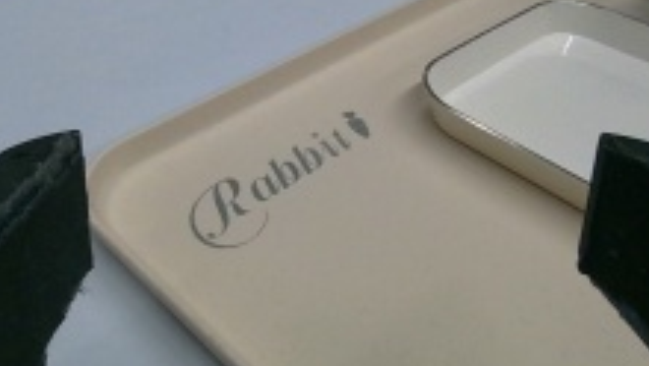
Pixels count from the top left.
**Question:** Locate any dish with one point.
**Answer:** (629, 107)

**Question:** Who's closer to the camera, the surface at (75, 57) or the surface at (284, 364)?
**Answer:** The surface at (284, 364)

